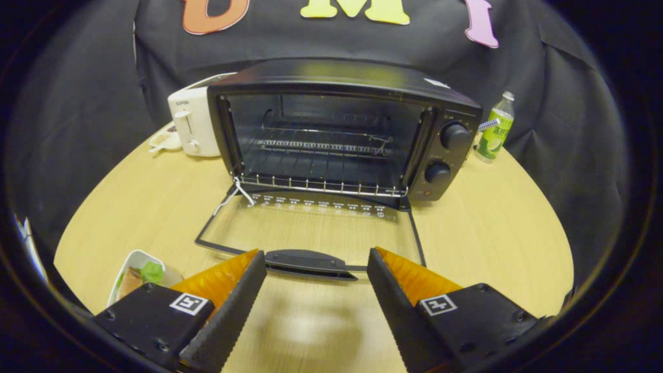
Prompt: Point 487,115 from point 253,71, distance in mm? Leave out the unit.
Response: 803

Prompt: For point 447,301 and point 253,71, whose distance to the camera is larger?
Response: point 253,71

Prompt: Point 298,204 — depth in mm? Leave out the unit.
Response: 292

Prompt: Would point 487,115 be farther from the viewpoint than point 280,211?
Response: yes

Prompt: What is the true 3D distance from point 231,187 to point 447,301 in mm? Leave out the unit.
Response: 284

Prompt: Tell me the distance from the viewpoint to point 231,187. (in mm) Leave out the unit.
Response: 273

